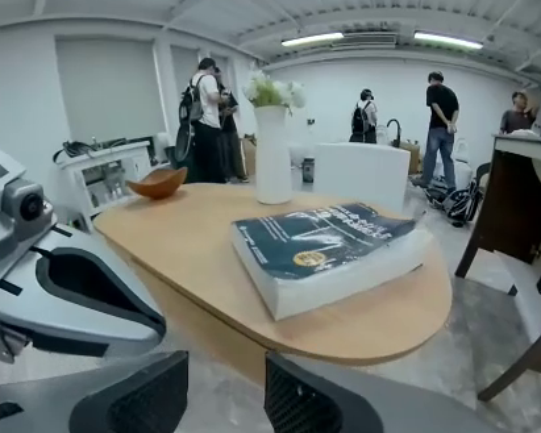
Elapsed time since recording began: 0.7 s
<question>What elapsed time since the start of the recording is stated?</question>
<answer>0.7 s</answer>
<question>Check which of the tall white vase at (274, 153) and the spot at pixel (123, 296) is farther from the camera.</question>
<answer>the tall white vase at (274, 153)</answer>
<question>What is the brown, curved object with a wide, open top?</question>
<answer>It is a wooden bowl.</answer>
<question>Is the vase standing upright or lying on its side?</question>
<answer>Standing upright</answer>
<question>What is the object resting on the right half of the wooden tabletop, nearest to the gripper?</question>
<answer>It is a thick book with a dark cover.</answer>
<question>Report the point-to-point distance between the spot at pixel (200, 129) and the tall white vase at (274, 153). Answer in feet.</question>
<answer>approx. 7.0 feet</answer>
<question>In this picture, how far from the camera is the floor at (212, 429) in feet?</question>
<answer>approx. 1.0 feet</answer>
